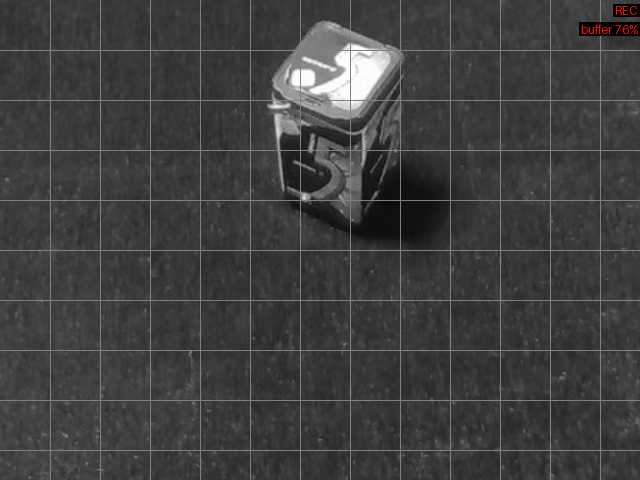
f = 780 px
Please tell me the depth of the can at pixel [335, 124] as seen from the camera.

33 centimetres.

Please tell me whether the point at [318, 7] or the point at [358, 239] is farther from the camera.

The point at [318, 7].

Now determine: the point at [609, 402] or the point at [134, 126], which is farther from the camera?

The point at [134, 126].

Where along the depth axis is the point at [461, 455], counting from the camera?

33 centimetres.

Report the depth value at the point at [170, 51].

45 centimetres.

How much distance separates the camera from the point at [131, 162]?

41 centimetres.

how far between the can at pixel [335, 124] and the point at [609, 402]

16 centimetres.

